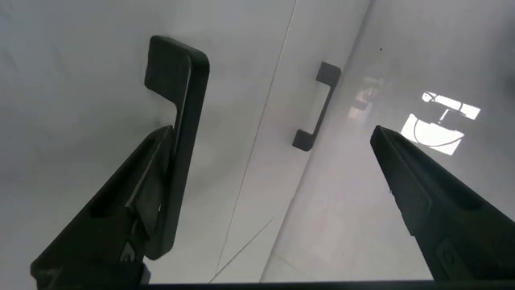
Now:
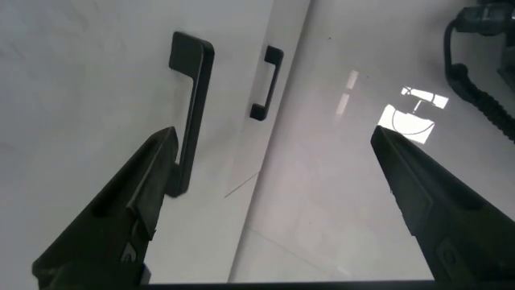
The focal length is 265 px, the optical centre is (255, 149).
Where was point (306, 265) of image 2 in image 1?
out of view
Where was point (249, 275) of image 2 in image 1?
out of view
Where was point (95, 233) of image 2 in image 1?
on the gripper
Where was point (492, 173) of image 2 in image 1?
out of view
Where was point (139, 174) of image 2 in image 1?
on the gripper
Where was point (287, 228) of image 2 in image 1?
[310, 255]
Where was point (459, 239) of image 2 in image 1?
on the gripper
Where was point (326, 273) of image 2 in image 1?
out of view
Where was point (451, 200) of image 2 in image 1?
on the gripper
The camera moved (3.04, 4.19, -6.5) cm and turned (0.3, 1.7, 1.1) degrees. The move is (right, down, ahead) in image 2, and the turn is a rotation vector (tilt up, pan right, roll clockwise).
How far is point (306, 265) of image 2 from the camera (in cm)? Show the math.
Same point in image 1: out of view, so can't triangulate
Estimated depth ≈ 65.0 cm
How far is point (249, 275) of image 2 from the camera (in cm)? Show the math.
Same point in image 1: out of view, so can't triangulate
Estimated depth ≈ 73.9 cm
